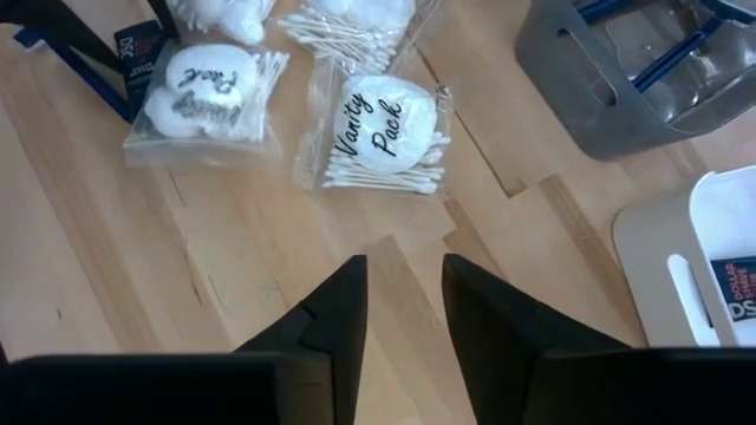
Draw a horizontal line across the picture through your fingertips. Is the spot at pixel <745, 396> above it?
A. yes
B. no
B. no
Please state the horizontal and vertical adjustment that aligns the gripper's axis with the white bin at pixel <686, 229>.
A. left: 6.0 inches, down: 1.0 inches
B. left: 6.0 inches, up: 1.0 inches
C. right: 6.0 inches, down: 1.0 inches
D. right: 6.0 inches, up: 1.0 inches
C. right: 6.0 inches, down: 1.0 inches
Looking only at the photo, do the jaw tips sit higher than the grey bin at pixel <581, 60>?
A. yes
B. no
B. no
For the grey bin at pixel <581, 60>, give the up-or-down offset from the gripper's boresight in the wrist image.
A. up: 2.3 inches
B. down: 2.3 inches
A. up: 2.3 inches
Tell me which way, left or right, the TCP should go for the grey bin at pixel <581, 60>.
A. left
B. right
B. right
